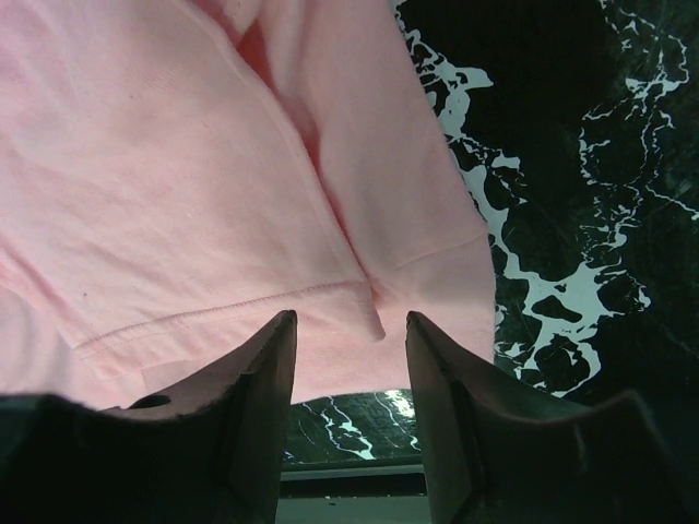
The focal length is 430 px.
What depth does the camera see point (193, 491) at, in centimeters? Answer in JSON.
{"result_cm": 6.1}
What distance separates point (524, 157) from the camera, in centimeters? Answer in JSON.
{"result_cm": 12.3}
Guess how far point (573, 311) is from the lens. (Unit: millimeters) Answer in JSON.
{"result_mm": 154}
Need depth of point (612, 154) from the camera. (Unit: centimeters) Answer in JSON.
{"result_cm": 11.7}
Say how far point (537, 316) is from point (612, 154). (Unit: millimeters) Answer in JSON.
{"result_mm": 64}
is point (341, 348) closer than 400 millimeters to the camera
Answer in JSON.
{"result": true}
